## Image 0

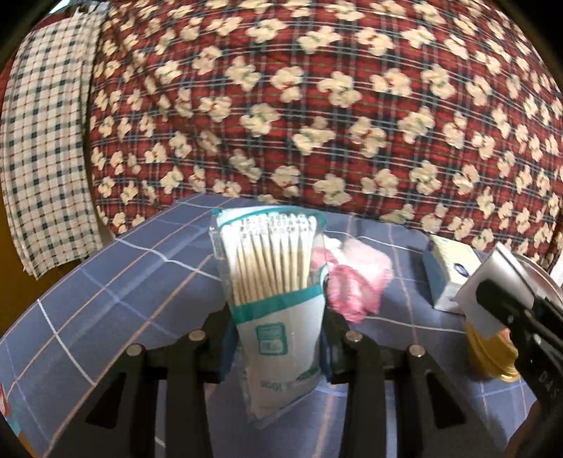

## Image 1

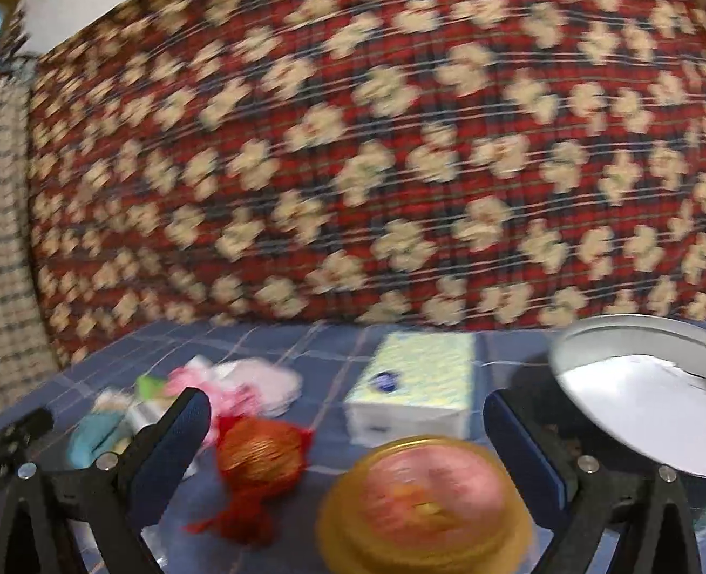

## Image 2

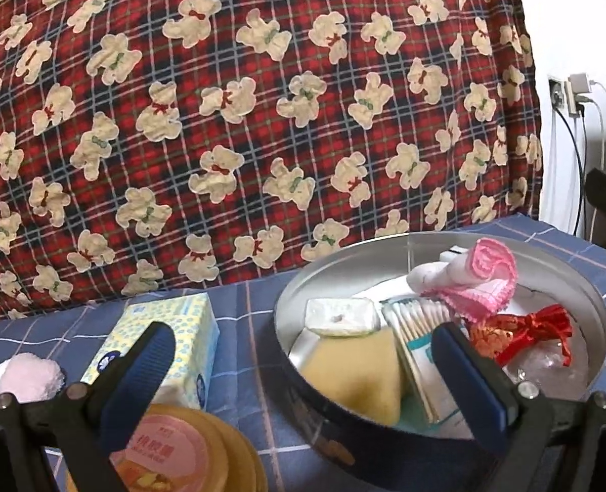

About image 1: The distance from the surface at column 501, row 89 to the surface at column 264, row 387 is eighteen inches.
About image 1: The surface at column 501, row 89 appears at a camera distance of fourteen inches.
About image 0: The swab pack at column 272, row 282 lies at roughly four inches from the camera.
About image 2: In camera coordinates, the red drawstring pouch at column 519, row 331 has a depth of seven inches.
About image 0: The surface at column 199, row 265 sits eleven inches from the camera.
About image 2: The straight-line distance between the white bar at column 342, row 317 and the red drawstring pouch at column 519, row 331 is five inches.
